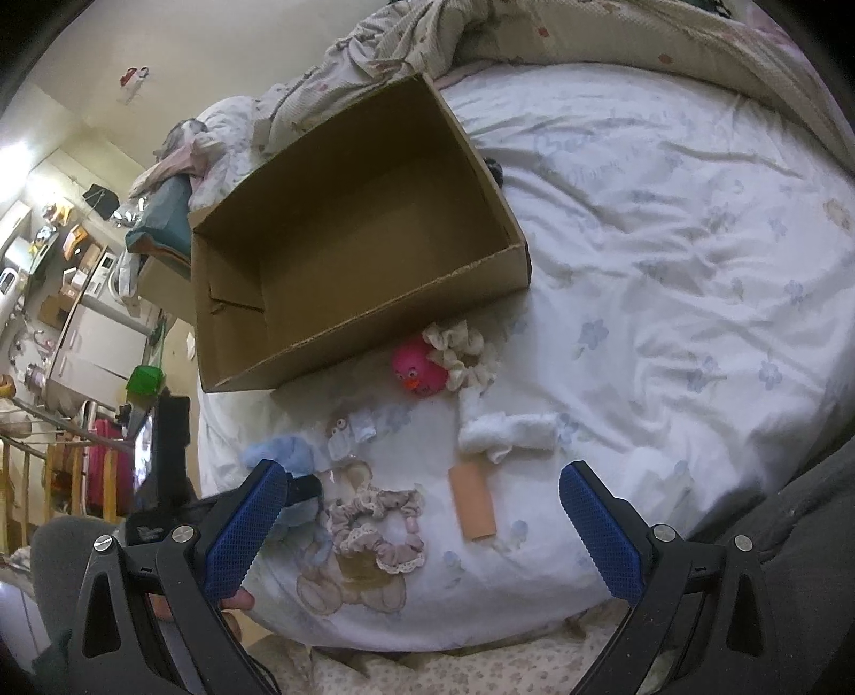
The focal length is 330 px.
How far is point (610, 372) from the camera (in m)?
0.20
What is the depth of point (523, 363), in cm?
22.8
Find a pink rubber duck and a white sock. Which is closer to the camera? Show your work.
Pink rubber duck: at (420, 368), depth ≈ 22.9 cm
White sock: at (508, 436), depth ≈ 18.6 cm
Compare the depths: 18.6 < 22.9
Closer to the camera: white sock
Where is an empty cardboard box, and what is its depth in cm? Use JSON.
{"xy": [348, 251], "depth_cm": 31.2}
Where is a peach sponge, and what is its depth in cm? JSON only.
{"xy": [473, 506], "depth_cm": 20.0}
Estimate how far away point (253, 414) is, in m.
0.33
